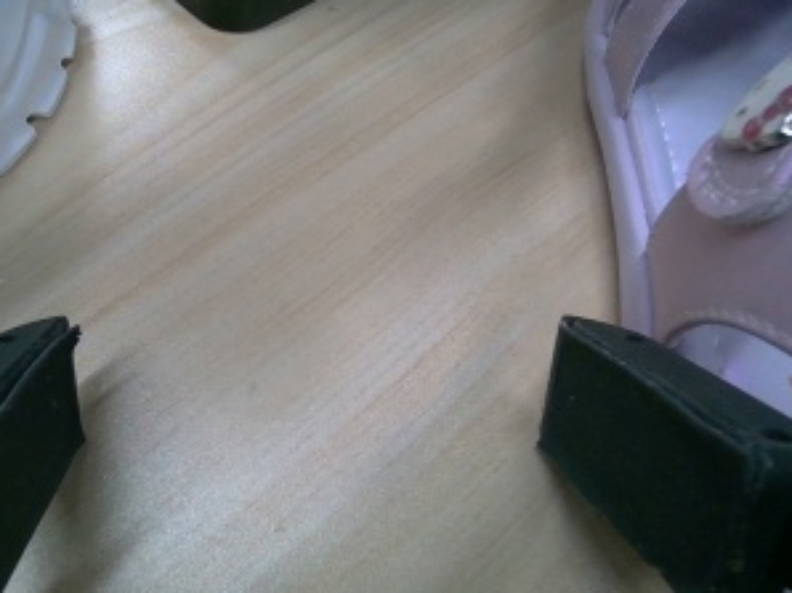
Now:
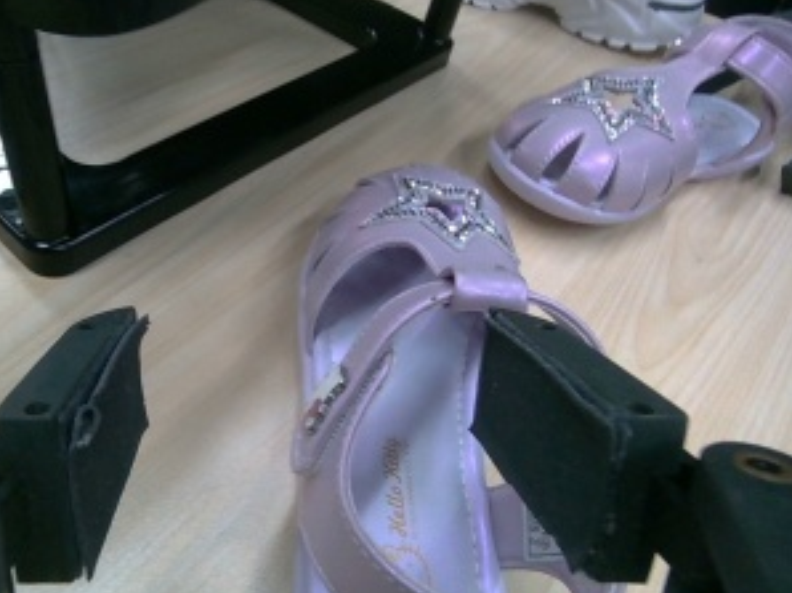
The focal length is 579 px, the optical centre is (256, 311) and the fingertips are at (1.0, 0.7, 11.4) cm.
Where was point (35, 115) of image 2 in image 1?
out of view
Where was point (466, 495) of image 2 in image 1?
out of view
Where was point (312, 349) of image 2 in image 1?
[627, 110]
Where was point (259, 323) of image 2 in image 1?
[521, 92]
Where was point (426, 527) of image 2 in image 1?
out of view
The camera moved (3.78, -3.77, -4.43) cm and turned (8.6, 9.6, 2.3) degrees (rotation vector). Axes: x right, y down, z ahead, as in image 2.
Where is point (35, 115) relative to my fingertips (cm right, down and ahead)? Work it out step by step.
In image 1: out of view, so can't triangulate
Depth ≈ 16.2 cm
Right of the camera = (x − centre x) × depth / focal length = (35 − 256) × 16.2 / 579 = -6.2 cm
Down from the camera = (y − centre y) × depth / focal length = (115 − 311) × 16.2 / 579 = -5.5 cm
From the fingertips = (right, down, depth) − fingertips = (-6.2, -5.5, 16.2) − (1.0, 0.7, 11.4) = (-7.2, -6.2, 4.8) cm
If I closed now, would that point be between the fingertips? no
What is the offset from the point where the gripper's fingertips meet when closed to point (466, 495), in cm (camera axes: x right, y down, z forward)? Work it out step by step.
In image 1: out of view, so can't triangulate
Depth ≈ 14.4 cm
Right of the camera = (x − centre x) × depth / focal length = (466 − 256) × 14.4 / 579 = 5.2 cm
Down from the camera = (y − centre y) × depth / focal length = (495 − 311) × 14.4 / 579 = 4.6 cm
From the fingertips = (right, down, depth) − fingertips = (5.2, 4.6, 14.4) − (1.0, 0.7, 11.4) = (4.2, 3.9, 3.0) cm
If I closed now, would that point be between the fingertips? no
